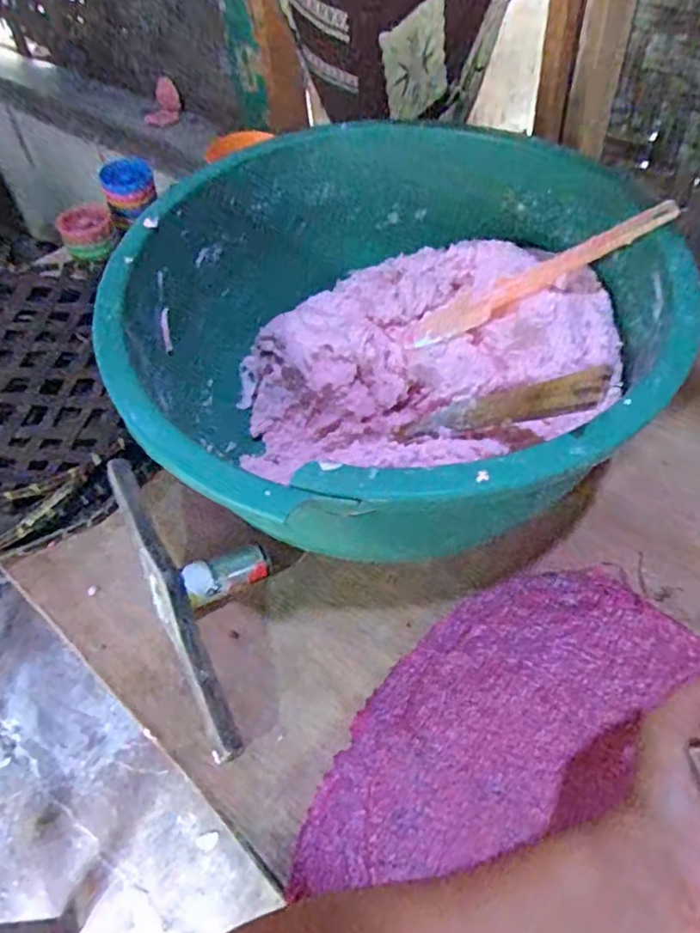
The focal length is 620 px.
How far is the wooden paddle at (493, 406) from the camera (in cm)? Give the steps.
Opposite edges: (398, 432), (609, 384)
True size ≈ 15.4 cm
Size in the image = √((609 - 398)² + (432 - 384)²) = 216 px
Distance = focal length × true size / size in the image = 620 × 15.4 / 216 = 44.2 cm
